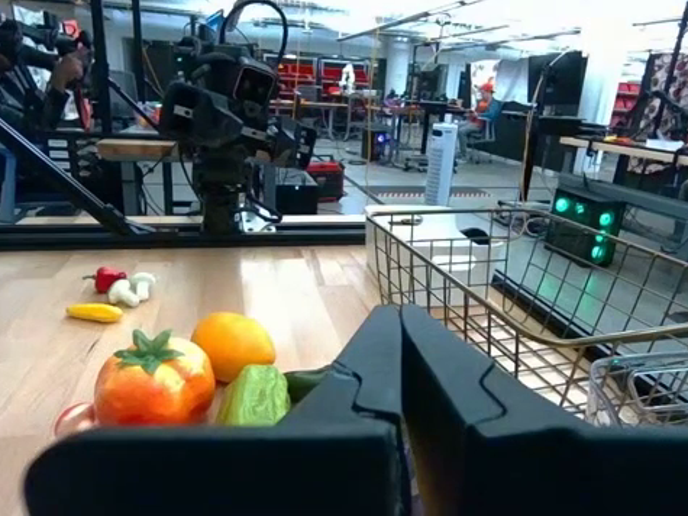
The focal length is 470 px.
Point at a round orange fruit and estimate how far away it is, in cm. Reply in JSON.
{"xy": [155, 379], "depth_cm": 33.3}
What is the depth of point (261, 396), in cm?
32.5
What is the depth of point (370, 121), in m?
5.001
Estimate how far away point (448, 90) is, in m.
5.240
